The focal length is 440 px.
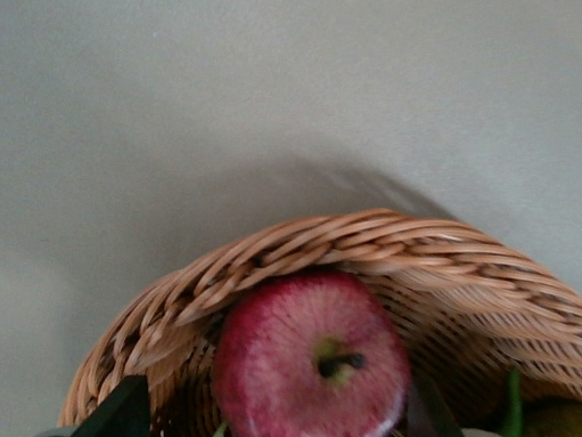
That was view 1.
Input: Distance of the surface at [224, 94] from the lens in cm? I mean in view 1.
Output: roughly 20.3 centimeters
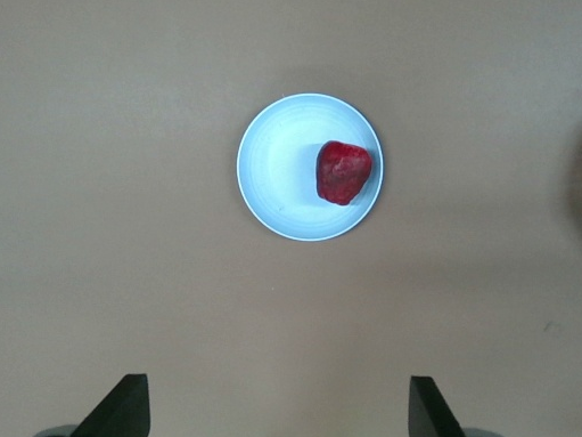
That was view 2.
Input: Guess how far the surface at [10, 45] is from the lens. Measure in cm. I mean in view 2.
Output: roughly 63.6 centimeters
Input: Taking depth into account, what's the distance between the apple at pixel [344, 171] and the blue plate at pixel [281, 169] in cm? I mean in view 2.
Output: roughly 9.9 centimeters
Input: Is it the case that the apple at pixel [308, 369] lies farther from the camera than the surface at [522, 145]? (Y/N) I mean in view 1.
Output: N
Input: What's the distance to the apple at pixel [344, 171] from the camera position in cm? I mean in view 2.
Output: roughly 57.5 centimeters
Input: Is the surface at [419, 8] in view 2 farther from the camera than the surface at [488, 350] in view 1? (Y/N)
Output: Y
